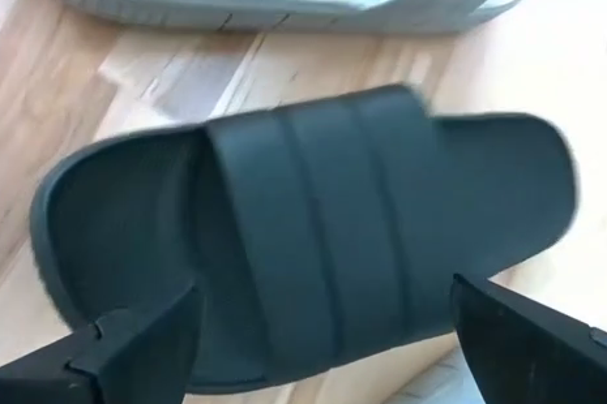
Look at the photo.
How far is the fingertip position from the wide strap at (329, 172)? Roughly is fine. approx. 2 inches
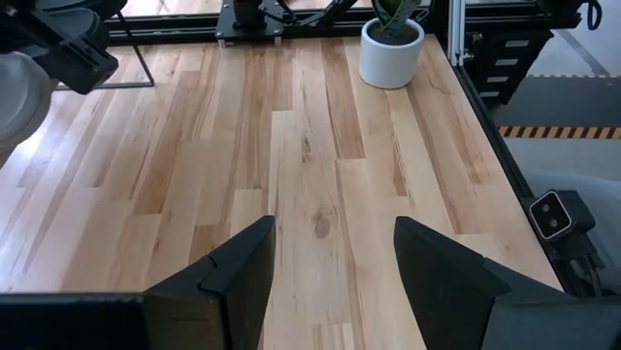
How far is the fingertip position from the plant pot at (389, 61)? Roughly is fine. approx. 17 inches
